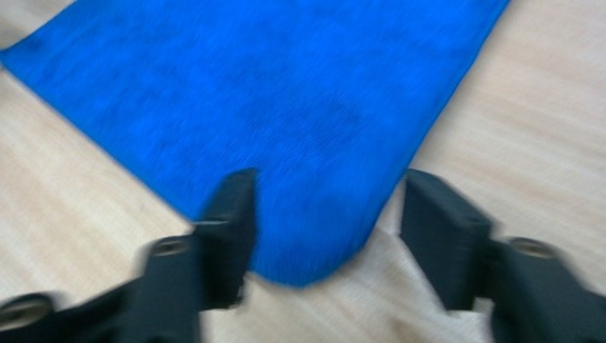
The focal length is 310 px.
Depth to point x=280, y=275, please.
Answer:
5.2 inches
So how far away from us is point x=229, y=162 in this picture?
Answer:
6.3 inches
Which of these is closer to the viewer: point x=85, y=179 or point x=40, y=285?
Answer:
point x=40, y=285
